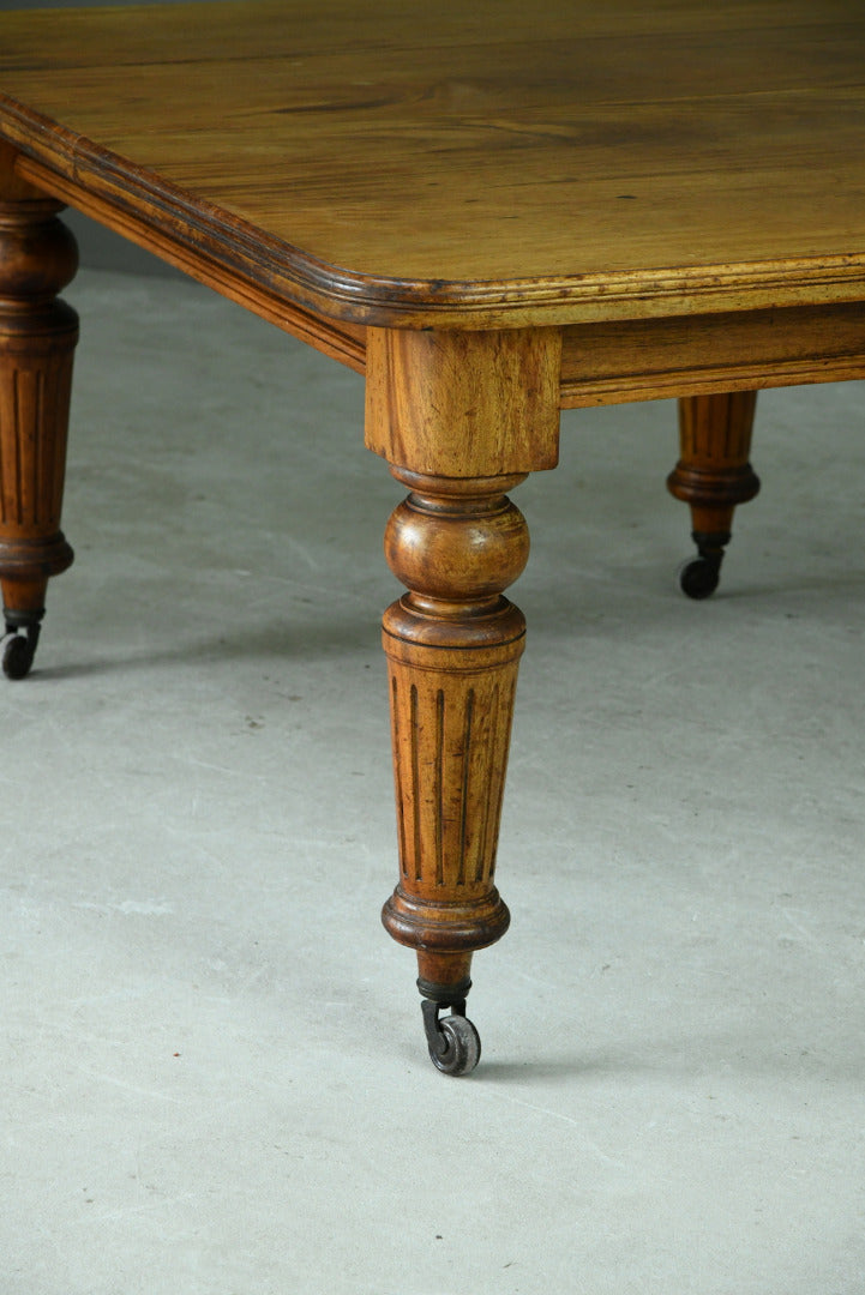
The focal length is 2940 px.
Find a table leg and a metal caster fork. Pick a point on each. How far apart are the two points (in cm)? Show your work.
Table leg: pixel (455, 630), depth ~ 258.8 cm
Metal caster fork: pixel (451, 1036), depth ~ 273.5 cm
Difference in the image plane ~ 37.8 cm
Depth difference = 273.5 - 258.8 = 14.7 cm
Distance = sqrt(difference in the image plane**2 + depth difference**2) = sqrt(37.8**2 + 14.7**2) = 40.6 cm
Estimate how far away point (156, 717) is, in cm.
351.1
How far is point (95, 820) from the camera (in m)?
3.23
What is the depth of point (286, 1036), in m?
2.80
